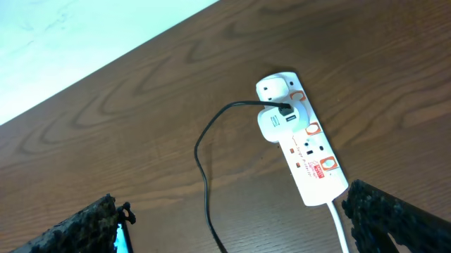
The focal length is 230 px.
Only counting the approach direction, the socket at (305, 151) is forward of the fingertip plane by 0.220 metres.
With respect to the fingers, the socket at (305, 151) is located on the right.
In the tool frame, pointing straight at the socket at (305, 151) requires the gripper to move down.
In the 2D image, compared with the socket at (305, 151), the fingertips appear lower.
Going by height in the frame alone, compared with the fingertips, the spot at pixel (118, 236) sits lower.
